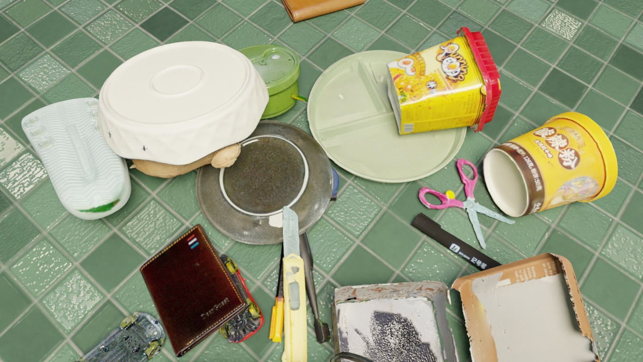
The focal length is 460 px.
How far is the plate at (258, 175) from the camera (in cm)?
59.1
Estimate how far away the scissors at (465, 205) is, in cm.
62.2
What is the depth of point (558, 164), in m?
0.531
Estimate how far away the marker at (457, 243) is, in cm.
58.9
